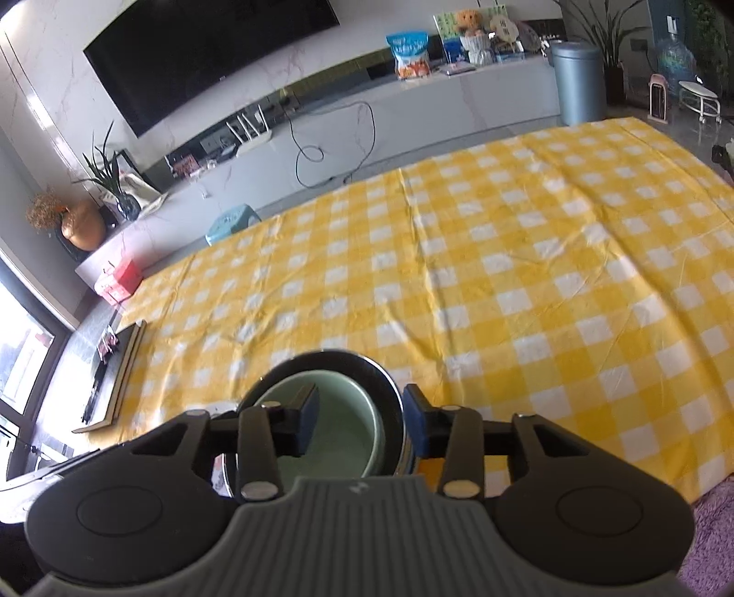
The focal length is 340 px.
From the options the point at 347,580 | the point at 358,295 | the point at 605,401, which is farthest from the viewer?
the point at 358,295

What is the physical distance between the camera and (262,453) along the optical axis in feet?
0.22

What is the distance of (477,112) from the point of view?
1.26 metres

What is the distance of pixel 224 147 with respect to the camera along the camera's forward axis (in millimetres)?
1516

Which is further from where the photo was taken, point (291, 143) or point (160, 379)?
point (291, 143)

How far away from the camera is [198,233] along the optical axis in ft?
5.33

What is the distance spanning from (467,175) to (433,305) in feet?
0.79

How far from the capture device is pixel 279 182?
4.817 ft

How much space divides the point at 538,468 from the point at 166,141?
200.8 cm

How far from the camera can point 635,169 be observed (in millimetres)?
336

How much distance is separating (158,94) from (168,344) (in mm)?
1467

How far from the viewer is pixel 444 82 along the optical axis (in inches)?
46.19

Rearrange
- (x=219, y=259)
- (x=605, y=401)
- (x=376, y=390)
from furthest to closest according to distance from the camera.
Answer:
(x=219, y=259) > (x=605, y=401) > (x=376, y=390)

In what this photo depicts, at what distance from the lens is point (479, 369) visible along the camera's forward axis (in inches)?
10.48

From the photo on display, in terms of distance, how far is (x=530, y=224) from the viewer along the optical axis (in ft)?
1.14

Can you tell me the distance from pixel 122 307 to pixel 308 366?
1.95 m

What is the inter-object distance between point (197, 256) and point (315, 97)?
48.46 inches

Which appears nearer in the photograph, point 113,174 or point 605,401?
point 605,401

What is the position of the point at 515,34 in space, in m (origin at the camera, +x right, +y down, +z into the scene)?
(0.706, -1.258, 1.078)

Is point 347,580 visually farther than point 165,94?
No

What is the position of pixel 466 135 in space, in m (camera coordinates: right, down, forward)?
(0.465, -0.771, 1.340)

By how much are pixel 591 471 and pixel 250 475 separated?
70 millimetres

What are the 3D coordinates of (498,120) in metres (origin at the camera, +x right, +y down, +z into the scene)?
(0.615, -0.845, 1.284)
